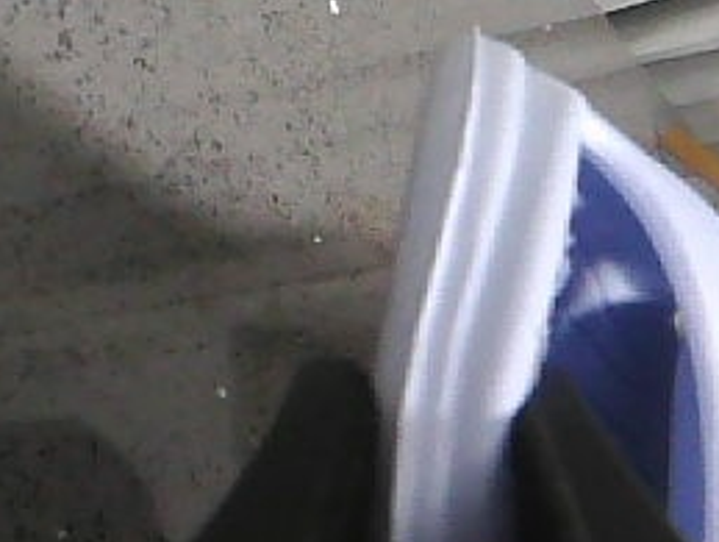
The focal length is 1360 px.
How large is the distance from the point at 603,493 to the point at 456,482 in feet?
0.040

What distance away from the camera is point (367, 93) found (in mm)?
435

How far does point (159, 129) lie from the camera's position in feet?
1.003

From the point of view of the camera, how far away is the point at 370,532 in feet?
0.323

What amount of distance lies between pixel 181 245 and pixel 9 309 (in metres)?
0.065

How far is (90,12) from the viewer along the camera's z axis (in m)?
0.285

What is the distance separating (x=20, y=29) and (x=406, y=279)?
0.553ft

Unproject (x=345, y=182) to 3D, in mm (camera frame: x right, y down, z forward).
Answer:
(-4, -26, 405)

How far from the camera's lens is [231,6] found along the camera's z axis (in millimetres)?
350

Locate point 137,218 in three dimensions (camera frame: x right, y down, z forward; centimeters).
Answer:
(-4.6, -1.1, 29.2)

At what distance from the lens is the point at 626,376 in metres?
0.163

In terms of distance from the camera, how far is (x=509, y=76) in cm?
12.8

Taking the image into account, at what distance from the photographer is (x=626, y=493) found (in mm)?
93

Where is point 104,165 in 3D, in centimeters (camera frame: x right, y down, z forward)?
(-5.2, -2.2, 28.2)

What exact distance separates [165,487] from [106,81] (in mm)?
83

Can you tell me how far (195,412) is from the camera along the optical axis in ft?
0.997
